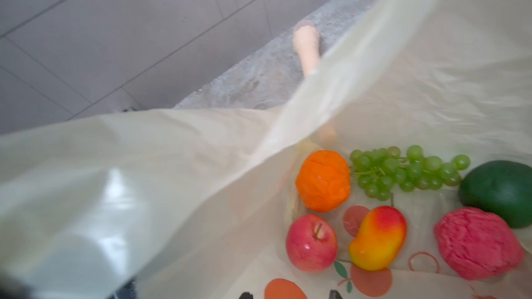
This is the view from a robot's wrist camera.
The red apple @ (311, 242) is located 13.2 cm from the end effector's fingertips.
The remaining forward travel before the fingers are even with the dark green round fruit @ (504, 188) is 12.7 cm.
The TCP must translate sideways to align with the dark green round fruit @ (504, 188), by 22.1 cm to the right.
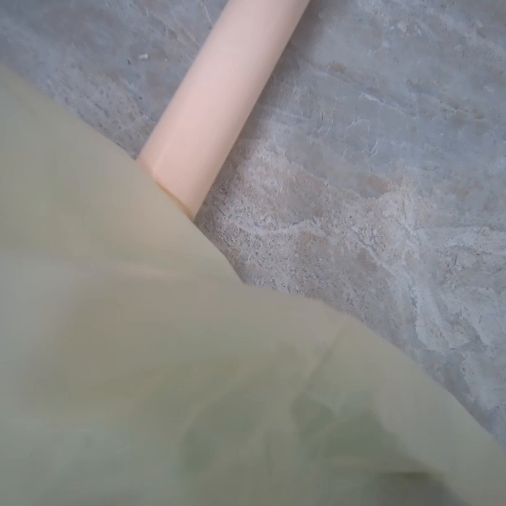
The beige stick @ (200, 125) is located 11.5 cm from the end effector's fingertips.
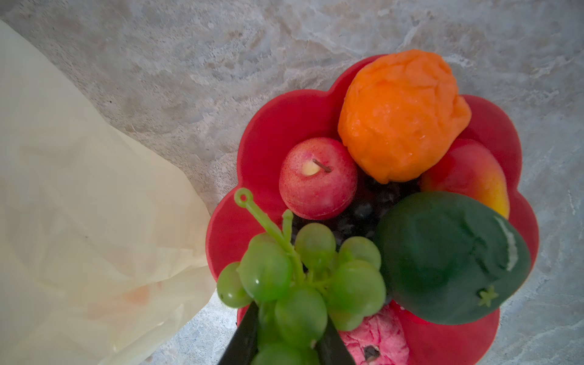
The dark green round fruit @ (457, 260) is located 8.6 cm from the end effector's fingertips.
